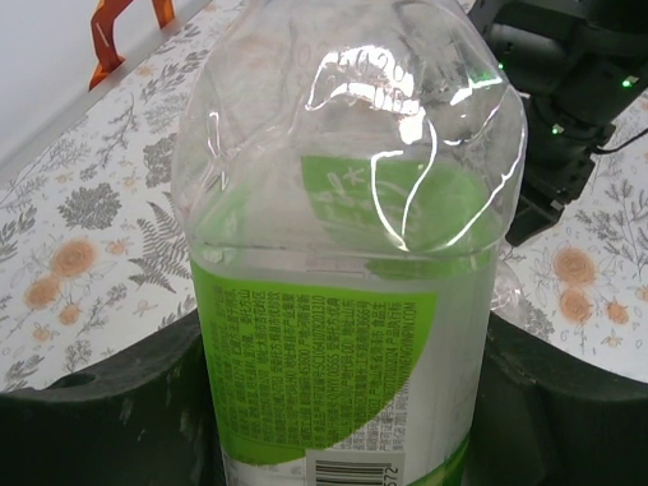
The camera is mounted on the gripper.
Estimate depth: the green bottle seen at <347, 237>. The distance between the lens and the green bottle seen at <347, 237> is 6.7cm.
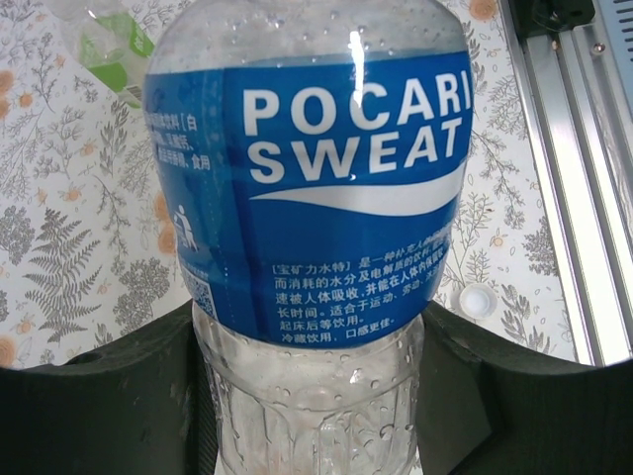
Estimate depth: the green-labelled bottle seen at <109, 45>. The distance between the lens and the green-labelled bottle seen at <109, 45> is 35.4cm.
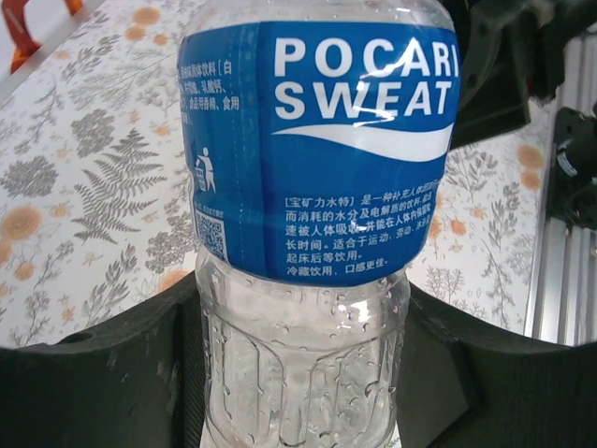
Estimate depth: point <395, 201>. The distance between the lens and point <395, 201> is 6.7cm.
